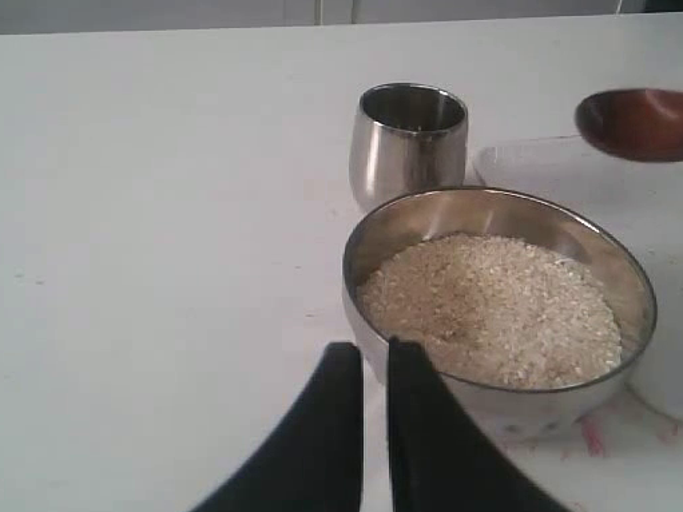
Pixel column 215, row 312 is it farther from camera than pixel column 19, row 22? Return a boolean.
False
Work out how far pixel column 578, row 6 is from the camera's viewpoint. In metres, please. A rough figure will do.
1.05 metres
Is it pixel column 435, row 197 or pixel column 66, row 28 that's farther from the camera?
Pixel column 66, row 28
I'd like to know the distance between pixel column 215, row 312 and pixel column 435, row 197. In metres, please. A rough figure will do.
0.15 metres
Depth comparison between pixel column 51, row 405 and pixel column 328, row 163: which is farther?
Pixel column 328, row 163
